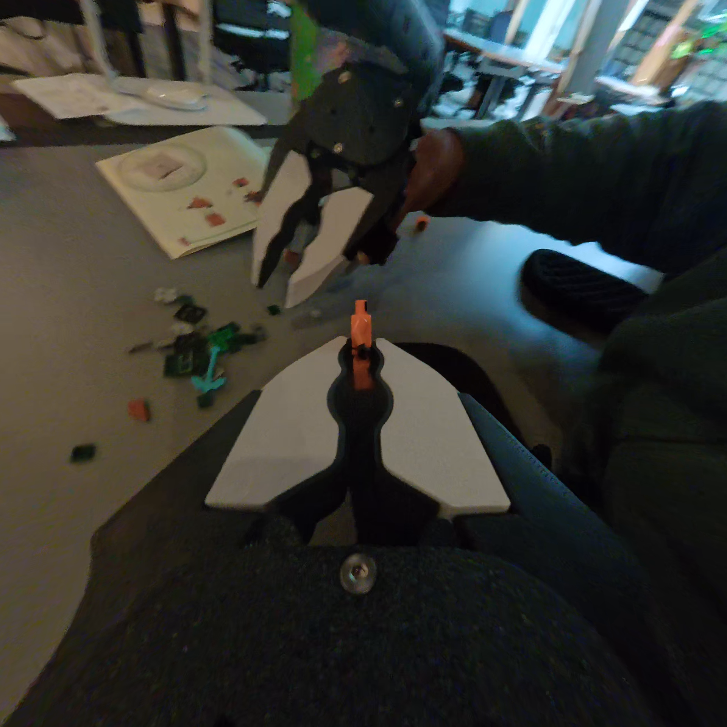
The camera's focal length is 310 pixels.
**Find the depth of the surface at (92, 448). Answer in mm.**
Roughly 161 millimeters.

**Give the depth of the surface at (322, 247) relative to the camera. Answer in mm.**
It's roughly 200 millimeters from the lens.

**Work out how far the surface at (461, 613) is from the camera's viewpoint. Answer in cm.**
Looks like 4.5 centimeters.

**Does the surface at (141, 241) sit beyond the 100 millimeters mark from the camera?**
yes

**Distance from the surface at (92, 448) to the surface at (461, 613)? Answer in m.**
0.196 meters or so.

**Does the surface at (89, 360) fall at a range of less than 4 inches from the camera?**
no

